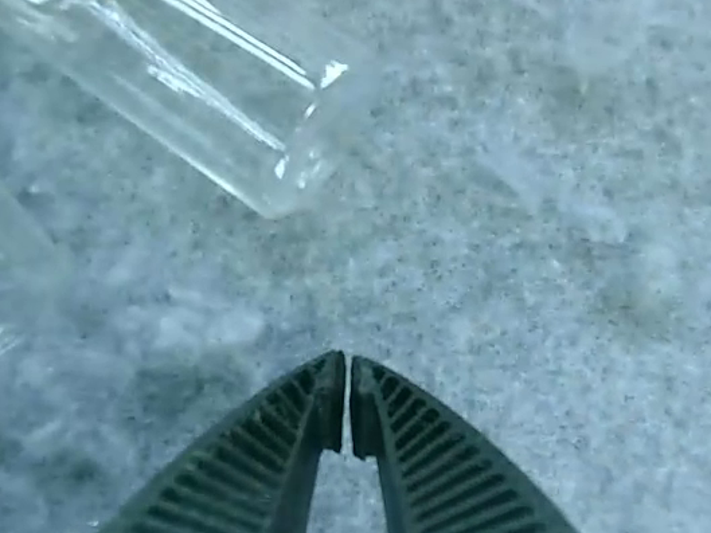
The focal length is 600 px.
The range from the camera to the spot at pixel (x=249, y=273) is 0.146 meters.
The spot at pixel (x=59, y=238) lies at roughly 0.147 meters from the camera.
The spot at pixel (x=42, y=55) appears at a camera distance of 0.155 meters.
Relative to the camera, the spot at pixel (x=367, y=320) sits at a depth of 0.144 meters.
